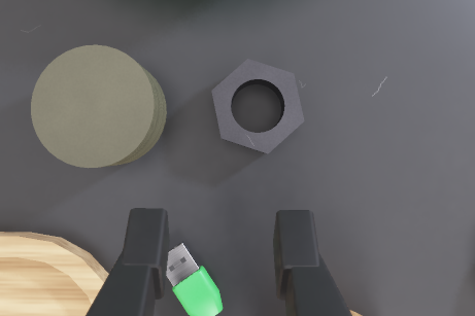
[request] The cylinder @ (97, 107) is on the left or the right of the end effector?
[reply] Left
[request] Can you confirm the jaws are lined up with the nut to within 2 inches? Answer yes or no.
[reply] Yes
[request] Is the separation between the plug and the tool tip below 2 inches? Answer yes or no.
[reply] No
[request] How far do I shift left or right to line up with point (63, 305)?
[reply] Left 2.5 inches
